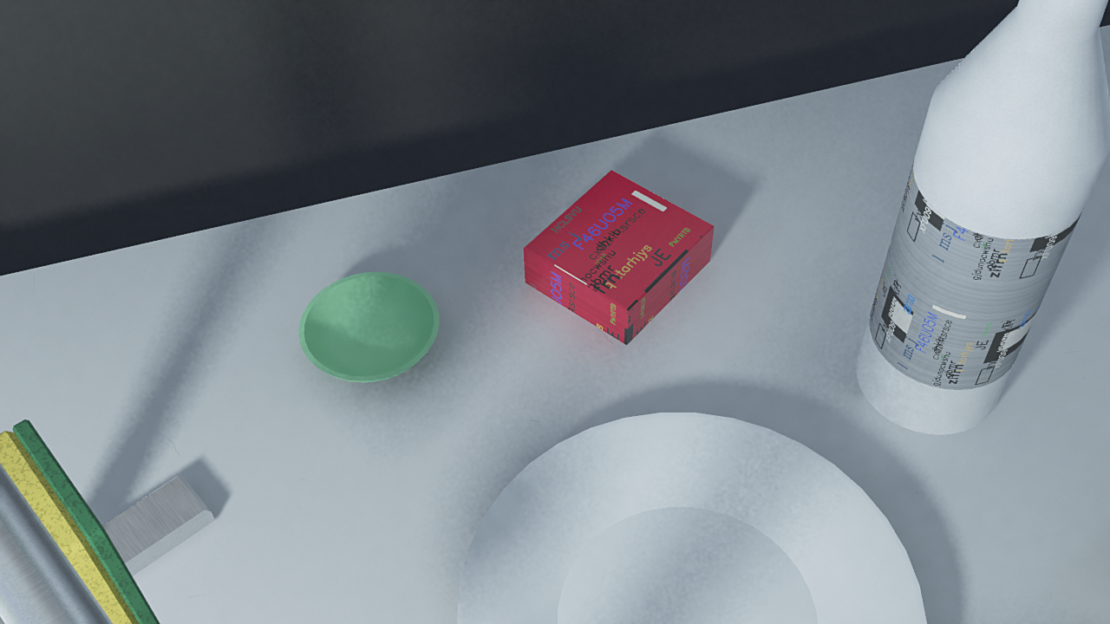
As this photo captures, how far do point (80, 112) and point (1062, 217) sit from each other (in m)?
0.586

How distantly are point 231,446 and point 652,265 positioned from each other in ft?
0.810

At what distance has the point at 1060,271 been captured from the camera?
0.718m

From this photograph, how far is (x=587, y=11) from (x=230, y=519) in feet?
1.405

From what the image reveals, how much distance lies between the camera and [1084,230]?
2.422 feet

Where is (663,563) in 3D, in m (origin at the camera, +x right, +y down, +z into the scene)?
(0.053, 0.122, 0.597)

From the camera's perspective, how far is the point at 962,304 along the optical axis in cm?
56.8

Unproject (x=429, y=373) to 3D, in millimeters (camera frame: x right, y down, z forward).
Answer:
(-69, 34, 678)

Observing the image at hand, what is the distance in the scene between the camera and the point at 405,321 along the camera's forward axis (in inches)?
27.38

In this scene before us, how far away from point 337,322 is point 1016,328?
359 mm

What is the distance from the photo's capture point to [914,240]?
22.31 inches

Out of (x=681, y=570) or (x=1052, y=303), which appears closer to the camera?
(x=681, y=570)

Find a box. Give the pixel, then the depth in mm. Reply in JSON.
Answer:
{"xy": [618, 256], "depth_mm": 689}

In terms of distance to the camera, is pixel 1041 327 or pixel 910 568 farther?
pixel 1041 327

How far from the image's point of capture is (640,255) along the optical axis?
0.689 m

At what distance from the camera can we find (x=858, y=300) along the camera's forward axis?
0.706 meters

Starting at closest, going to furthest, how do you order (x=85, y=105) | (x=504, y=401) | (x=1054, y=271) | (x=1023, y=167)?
(x=1023, y=167)
(x=1054, y=271)
(x=504, y=401)
(x=85, y=105)

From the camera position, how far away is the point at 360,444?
0.649m
